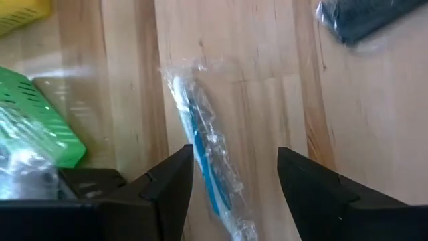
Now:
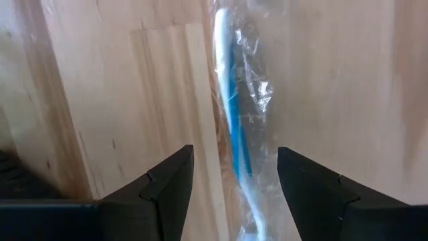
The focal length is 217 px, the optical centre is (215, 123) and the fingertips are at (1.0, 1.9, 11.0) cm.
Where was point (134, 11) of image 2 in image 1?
[237, 67]
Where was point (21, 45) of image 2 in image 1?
[138, 92]
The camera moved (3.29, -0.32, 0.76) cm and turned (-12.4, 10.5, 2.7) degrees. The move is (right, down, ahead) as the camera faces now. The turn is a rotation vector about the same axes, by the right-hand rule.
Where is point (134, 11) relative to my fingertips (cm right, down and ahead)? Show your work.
Same point in image 1: (237, 67)
Lens distortion: small
With the camera's turn undone = (237, 67) rotated by (12.4, -10.5, -2.7) degrees = (193, 13)
Shift in x = 193 - 134 = 59 px
Pixels from centre = 193 - 215 = -22 px
Depth = (focal length * move right - pixels from centre * move ahead) / shift = (217 * 3.29 - (-22) * 0.76) / 59 = (713.93 - (-16.72)) / 59 = 730.65 / 59 = 12.4 cm
Right of the camera = (x - centre x) * depth / focal length = (134 - 215) * 12.4 / 217 = -4.6 cm
Down from the camera = (y - centre y) * depth / focal length = (11 - 123) * 12.4 / 217 = -6.4 cm
Offset = (right, down, depth) - fingertips = (-4.6, -6.4, 12.4) - (1.0, 1.9, 11.0) = (-5.6, -8.3, 1.4) cm
Is that point where the fingertips would close? no
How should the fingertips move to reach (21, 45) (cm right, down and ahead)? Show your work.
Same point in image 1: (138, 92)
Lens distortion: small
With the camera's turn undone = (138, 92) rotated by (12.4, -10.5, -2.7) degrees = (80, 42)
Shift in x = 80 - 21 = 59 px
Pixels from centre = 80 - 215 = -135 px
Depth = (focal length * move right - pixels from centre * move ahead) / shift = (217 * 3.29 - (-135) * 0.76) / 59 = (713.93 - (-102.6)) / 59 = 816.53 / 59 = 13.8 cm
Right of the camera ≈ -12.5 cm
Down from the camera ≈ -5.0 cm
Offset = (right, down, depth) - fingertips = (-12.5, -5.0, 13.8) - (1.0, 1.9, 11.0) = (-13.5, -6.9, 2.8) cm
Is that point where the fingertips would close? no
